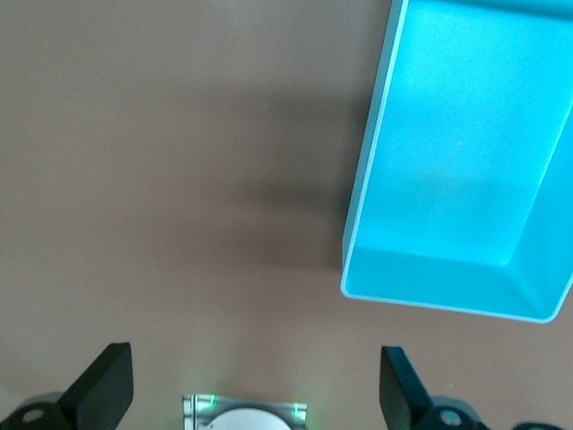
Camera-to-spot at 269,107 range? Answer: 47.9 centimetres, roughly.
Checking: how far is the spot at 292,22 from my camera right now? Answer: Roughly 43.9 centimetres from the viewpoint.
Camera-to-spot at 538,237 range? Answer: 49.8 centimetres from the camera.
